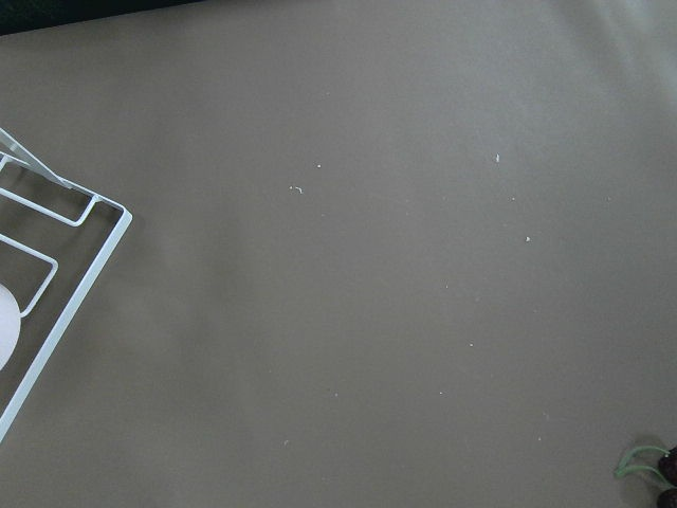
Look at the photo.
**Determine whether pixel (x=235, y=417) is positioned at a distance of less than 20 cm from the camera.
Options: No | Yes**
No

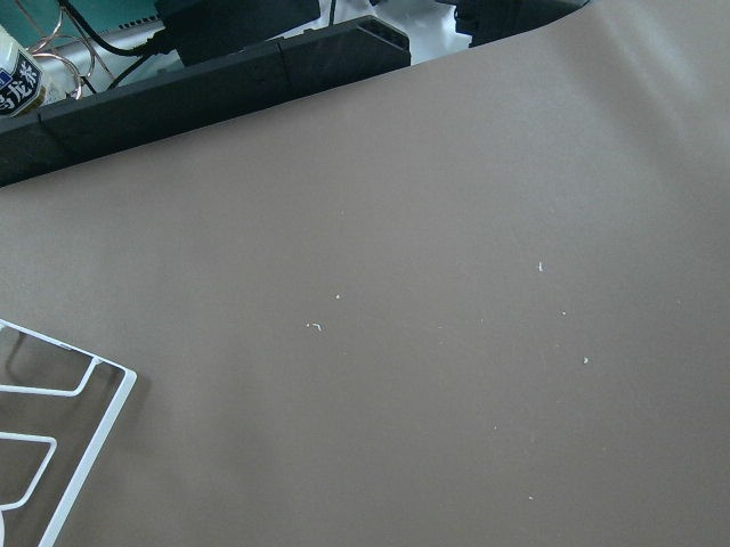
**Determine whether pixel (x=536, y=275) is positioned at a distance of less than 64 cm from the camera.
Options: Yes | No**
Yes

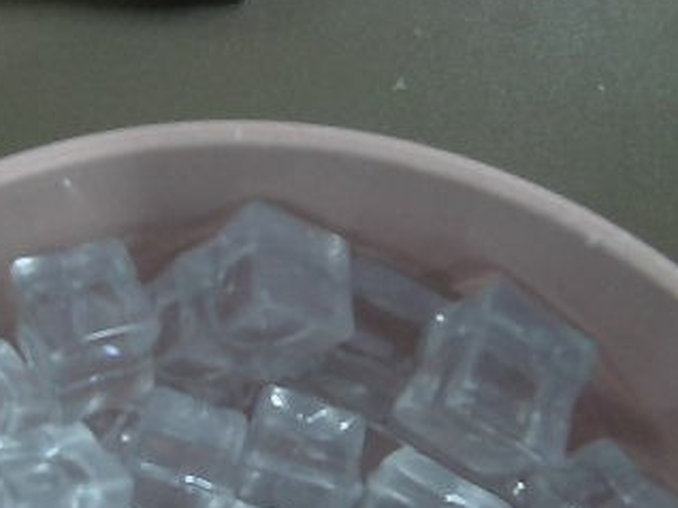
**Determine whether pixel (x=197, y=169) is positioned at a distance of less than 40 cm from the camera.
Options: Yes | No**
Yes

